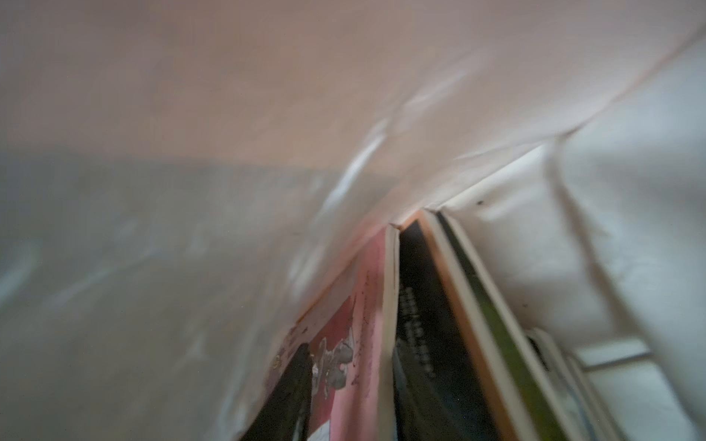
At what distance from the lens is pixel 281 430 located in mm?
60

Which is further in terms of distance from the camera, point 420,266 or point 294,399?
point 420,266

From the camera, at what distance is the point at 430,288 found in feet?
0.44

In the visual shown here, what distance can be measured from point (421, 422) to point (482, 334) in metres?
0.06

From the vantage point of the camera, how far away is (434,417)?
0.205 feet

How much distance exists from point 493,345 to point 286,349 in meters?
0.14

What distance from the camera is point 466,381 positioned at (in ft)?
0.33

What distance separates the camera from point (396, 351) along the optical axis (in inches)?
3.48

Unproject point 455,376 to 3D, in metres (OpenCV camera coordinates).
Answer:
(0.043, 0.060, 0.106)

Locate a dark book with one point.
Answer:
(420, 326)

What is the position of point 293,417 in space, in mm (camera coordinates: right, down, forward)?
(-16, 50, 68)

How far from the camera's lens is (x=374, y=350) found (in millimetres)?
99

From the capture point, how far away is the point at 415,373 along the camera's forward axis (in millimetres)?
77

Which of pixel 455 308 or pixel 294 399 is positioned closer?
pixel 294 399

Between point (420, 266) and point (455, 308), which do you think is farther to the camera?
point (420, 266)

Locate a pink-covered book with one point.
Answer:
(354, 306)

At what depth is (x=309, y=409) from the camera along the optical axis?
0.09 meters

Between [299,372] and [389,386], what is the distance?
33mm

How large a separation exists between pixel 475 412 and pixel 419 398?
4.4 centimetres
